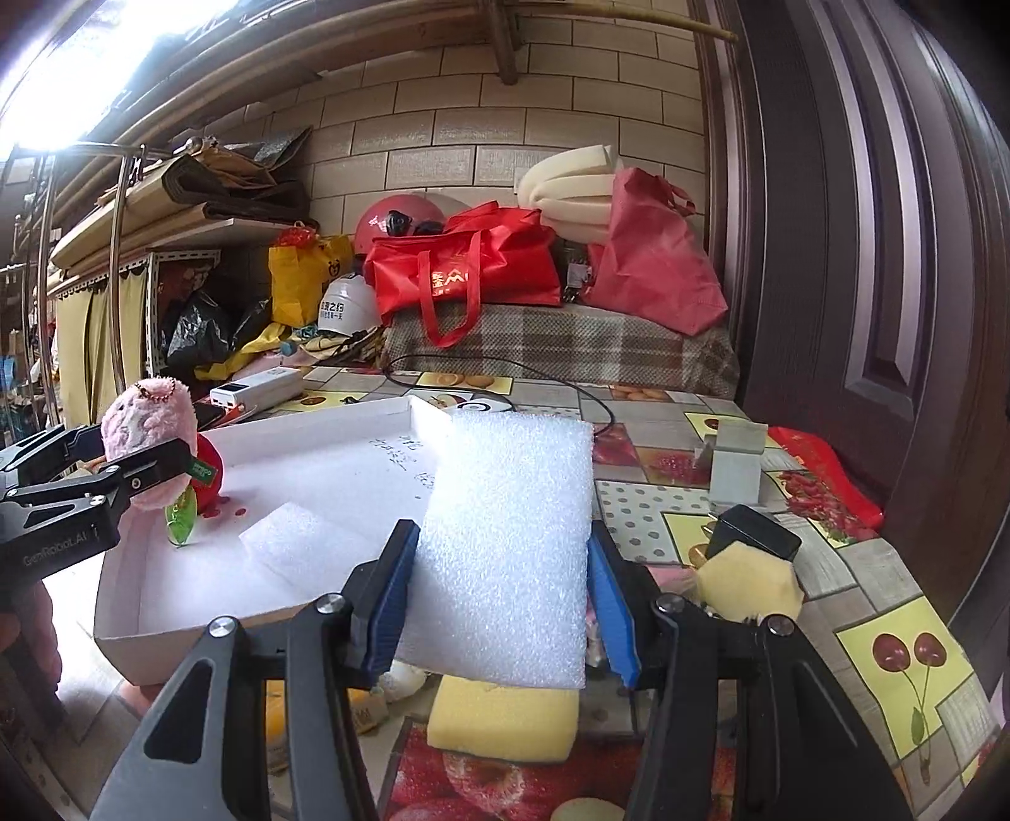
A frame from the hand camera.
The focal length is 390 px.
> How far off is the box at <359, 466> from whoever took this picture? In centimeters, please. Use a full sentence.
The box at <359, 466> lies at roughly 34.5 centimeters from the camera.
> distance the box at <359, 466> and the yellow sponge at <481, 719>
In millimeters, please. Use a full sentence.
The distance from the box at <359, 466> to the yellow sponge at <481, 719> is 270 millimeters.
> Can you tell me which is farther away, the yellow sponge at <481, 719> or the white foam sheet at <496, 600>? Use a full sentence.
From the camera's viewpoint, the farther of the yellow sponge at <481, 719> and the white foam sheet at <496, 600> is the yellow sponge.
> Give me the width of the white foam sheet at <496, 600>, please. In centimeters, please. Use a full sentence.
For the white foam sheet at <496, 600>, the width is 4.7 centimeters.
